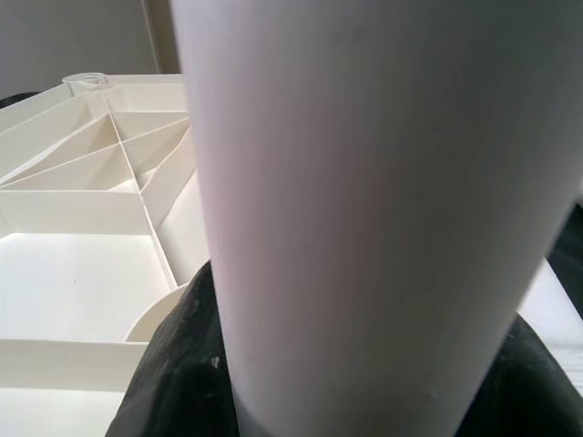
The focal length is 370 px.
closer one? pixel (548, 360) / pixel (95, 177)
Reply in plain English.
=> From the camera's viewpoint, the closer of pixel (548, 360) and pixel (95, 177) is pixel (548, 360).
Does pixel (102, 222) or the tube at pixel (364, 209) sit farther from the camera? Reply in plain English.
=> Looking at pixel (102, 222) and the tube at pixel (364, 209), the one further back is pixel (102, 222).
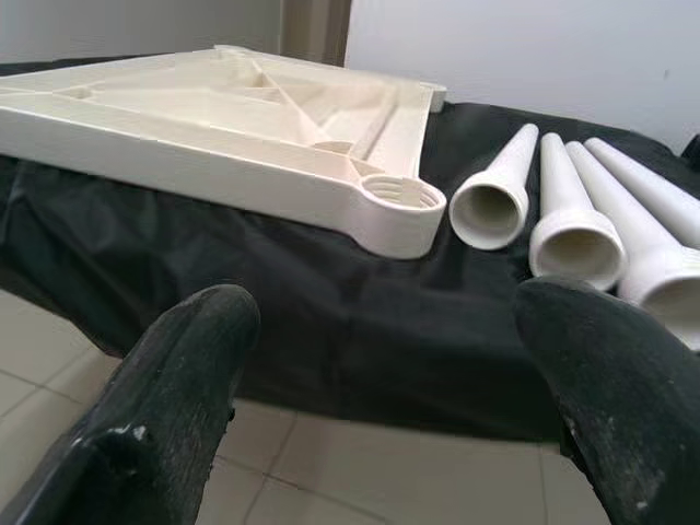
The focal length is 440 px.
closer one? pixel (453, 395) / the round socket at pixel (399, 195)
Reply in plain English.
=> From the camera's viewpoint, the closer of pixel (453, 395) and the round socket at pixel (399, 195) is pixel (453, 395).
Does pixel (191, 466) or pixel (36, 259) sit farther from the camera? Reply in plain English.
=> Looking at pixel (191, 466) and pixel (36, 259), the one further back is pixel (36, 259).
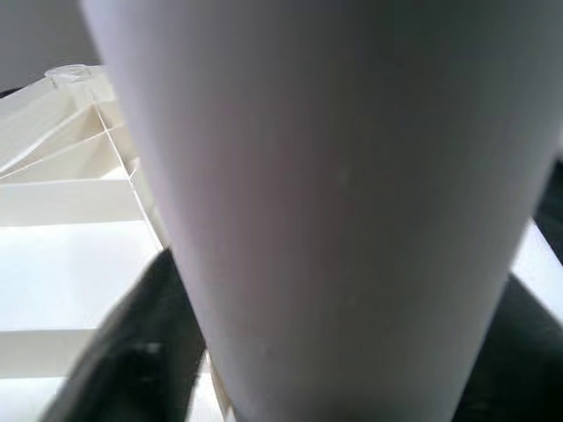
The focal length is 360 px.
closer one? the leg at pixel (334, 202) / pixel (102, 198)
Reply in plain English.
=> From the camera's viewpoint, the closer of the leg at pixel (334, 202) and pixel (102, 198) is the leg at pixel (334, 202).
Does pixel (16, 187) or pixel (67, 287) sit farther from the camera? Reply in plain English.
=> Looking at pixel (16, 187) and pixel (67, 287), the one further back is pixel (16, 187).
